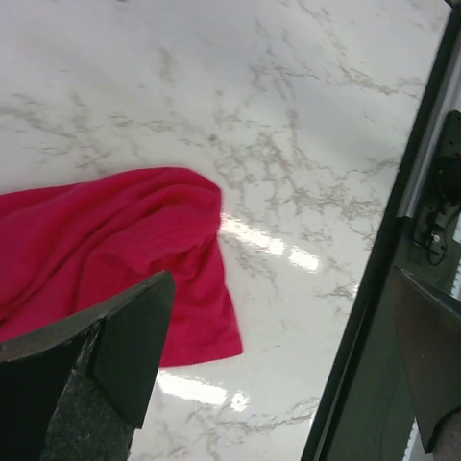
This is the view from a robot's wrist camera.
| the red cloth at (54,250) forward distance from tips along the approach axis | 9.6 centimetres |
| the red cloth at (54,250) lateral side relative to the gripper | Left |
